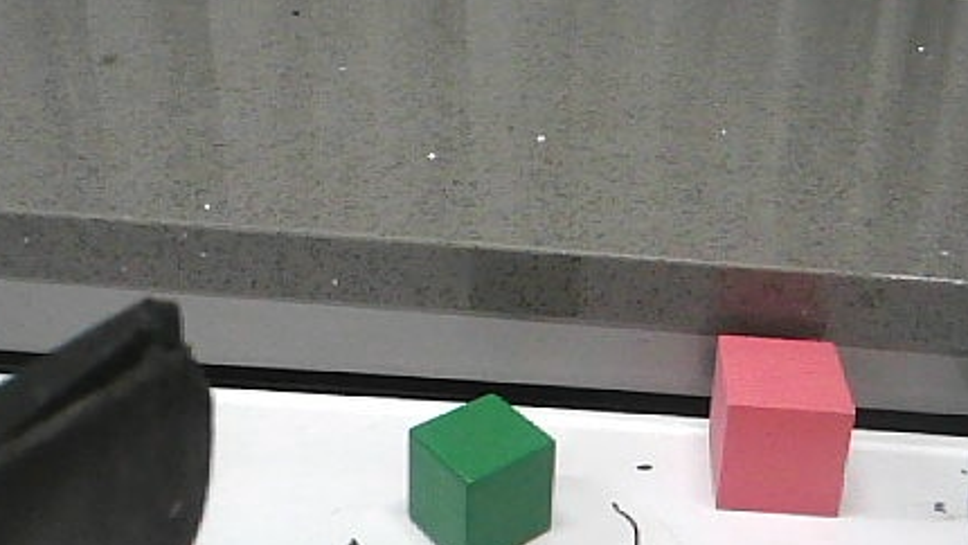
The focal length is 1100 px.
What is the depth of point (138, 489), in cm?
8.6
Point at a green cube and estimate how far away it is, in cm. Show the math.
Location: (480, 462)
Opposite edges: (411, 517), (551, 440)
Apparent size = √((551 − 411)² + (517 − 440)²) = 160 px
Physical size ≈ 7.5 cm
Distance = focal length × physical size ÷ apparent size = 1100 × 7.5 ÷ 160 = 51.6 cm
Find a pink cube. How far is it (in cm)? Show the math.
Location: (782, 411)
Opposite edges: (775, 509), (788, 341)
Apparent size = √((788 − 775)² + (509 − 341)²) = 169 px
Physical size ≈ 8.0 cm
Distance = focal length × physical size ÷ apparent size = 1100 × 8.0 ÷ 169 = 52.1 cm
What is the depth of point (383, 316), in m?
0.581
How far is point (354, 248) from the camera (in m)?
0.564
